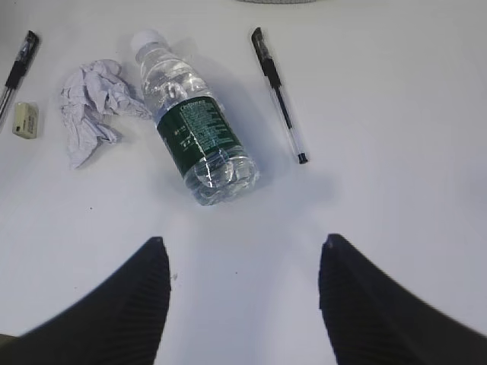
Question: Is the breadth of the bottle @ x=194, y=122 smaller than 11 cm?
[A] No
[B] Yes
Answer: B

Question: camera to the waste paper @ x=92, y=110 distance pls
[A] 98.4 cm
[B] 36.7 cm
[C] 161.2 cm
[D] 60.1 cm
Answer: B

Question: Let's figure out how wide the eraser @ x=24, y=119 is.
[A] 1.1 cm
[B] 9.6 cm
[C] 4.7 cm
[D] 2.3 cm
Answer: D

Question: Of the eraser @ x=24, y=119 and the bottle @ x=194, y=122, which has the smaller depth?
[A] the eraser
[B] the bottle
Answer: B

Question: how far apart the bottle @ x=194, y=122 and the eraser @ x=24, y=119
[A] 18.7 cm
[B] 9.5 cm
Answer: A

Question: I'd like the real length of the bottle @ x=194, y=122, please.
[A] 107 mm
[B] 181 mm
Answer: B

